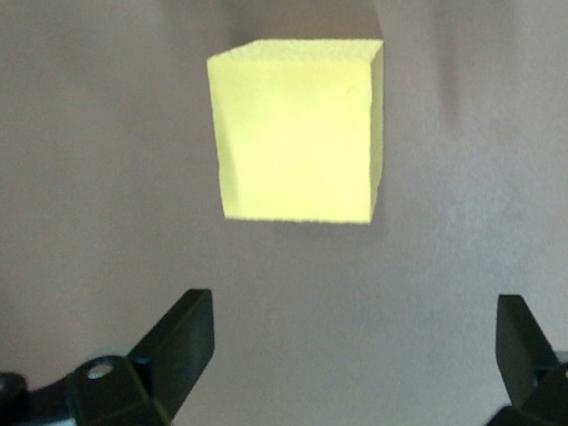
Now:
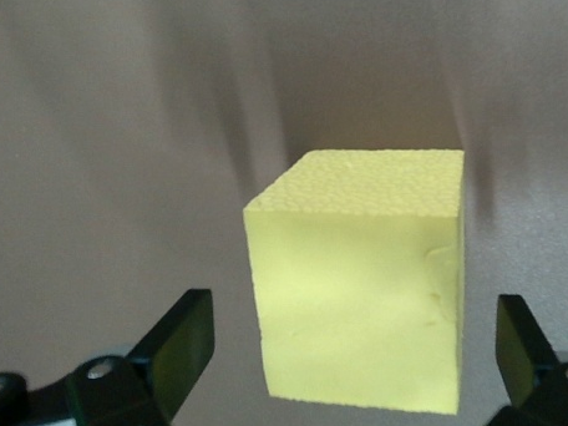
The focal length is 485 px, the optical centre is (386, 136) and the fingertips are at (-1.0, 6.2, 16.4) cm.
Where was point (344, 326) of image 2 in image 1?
[285, 153]
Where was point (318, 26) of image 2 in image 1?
out of view
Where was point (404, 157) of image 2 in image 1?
[334, 42]
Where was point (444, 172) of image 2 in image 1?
[365, 47]
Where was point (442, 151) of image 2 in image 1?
[365, 40]
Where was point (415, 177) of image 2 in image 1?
[342, 49]
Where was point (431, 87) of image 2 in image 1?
out of view
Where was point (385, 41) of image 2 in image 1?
out of view
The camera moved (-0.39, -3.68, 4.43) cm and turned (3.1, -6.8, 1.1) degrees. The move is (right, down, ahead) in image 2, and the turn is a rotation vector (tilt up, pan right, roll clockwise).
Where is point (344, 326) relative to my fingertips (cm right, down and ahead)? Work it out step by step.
In image 1: (285, 153)
Lens distortion: small
Without the rotation = (285, 153) rotated by (-3.1, 6.8, -1.1) degrees = (344, 180)
Disparity in y = 180 − 326 = -146 px
Pixels from centre = 180 − 136 = 44 px
Depth = (focal length × move down − pixels from centre × move ahead) ÷ disparity = (485 × (-3.68) − 44 × 4.43) ÷ (-146) = (-1784.8 − 194.92) ÷ (-146) = -1979.72 ÷ (-146) = 13.6 cm
Right of the camera = (x − centre x) × depth ÷ focal length = (344 − 386) × 13.6 ÷ 485 = -1.2 cm
Down from the camera = (y − centre y) × depth ÷ focal length = (326 − 136) × 13.6 ÷ 485 = 5.3 cm
From the fingertips = (right, down, depth) − fingertips = (-1.2, 5.3, 13.6) − (-1.0, 6.2, 16.4) = (-0.2, -0.9, -2.8) cm
Between the fingers? maybe
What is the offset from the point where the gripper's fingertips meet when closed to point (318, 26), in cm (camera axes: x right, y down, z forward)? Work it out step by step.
In image 1: out of view, so can't triangulate
Estimated depth ≈ 17.6 cm
Right of the camera = (x − centre x) × depth ÷ focal length = (318 − 386) × 17.6 ÷ 485 = -2.5 cm
Down from the camera = (y − centre y) × depth ÷ focal length = (26 − 136) × 17.6 ÷ 485 = -4.0 cm
From the fingertips = (right, down, depth) − fingertips = (-2.5, -4.0, 17.6) − (-1.0, 6.2, 16.4) = (-1.5, -10.2, 1.2) cm
Between the fingers? no
